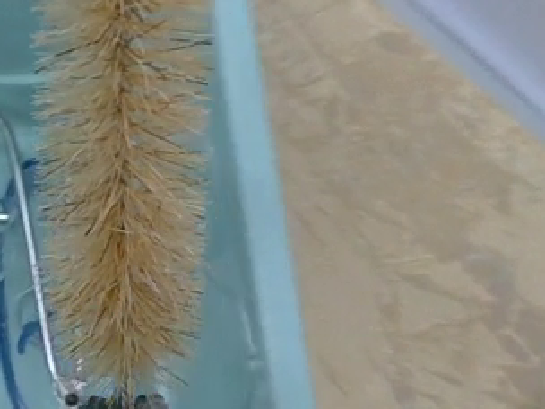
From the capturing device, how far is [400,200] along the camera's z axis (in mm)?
398

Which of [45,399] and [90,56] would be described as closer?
[90,56]

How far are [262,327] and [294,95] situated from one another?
0.683 feet

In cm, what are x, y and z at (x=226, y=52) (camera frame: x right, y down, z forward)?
(-1.4, -4.3, 22.6)

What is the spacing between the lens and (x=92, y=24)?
0.338 ft

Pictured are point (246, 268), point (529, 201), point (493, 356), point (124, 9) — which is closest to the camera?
point (124, 9)

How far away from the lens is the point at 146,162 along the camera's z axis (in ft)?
0.35

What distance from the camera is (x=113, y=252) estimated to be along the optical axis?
0.11 m

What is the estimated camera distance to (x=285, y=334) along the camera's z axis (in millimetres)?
205

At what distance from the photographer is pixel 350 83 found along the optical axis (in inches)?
15.99

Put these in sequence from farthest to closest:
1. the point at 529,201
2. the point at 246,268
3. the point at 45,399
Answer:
1. the point at 529,201
2. the point at 45,399
3. the point at 246,268

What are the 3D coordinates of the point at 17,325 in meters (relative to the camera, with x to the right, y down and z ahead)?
(-0.109, 0.051, 0.313)

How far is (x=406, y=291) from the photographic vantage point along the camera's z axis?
0.39 metres

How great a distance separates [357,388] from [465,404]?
57 mm

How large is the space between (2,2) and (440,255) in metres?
0.24

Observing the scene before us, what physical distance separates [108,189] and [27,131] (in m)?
0.24

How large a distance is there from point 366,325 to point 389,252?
0.04 m

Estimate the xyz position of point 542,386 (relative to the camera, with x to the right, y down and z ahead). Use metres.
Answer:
(0.133, 0.092, 0.397)

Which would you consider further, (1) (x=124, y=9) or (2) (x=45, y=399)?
(2) (x=45, y=399)

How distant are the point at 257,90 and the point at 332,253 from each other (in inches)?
6.54

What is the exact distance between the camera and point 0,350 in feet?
1.01

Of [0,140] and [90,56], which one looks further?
[0,140]

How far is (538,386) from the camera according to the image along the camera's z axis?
1.299ft
